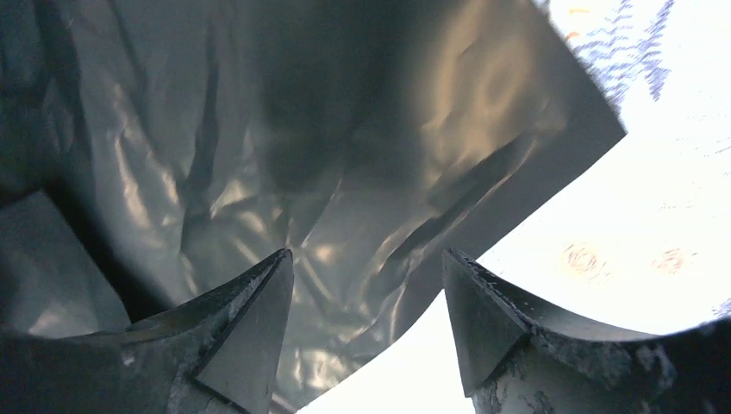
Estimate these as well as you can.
The surface at [216, 98] sits 19.1 cm from the camera.
Relative to the camera, the surface at [602, 111] sits at a depth of 17.5 cm.
In this image, the depth of the surface at [34, 315] is roughly 22.6 cm.
The distance from the surface at [165, 147] to the surface at [34, 315] is 13.9 cm.
Out of the surface at [502, 206] and the surface at [209, 353], the one further from the camera is the surface at [502, 206].
A string stretched from the surface at [216, 98] to the surface at [209, 353] would measure 15.3 cm.
The distance between the lens and the surface at [165, 147] is 20.3 cm.
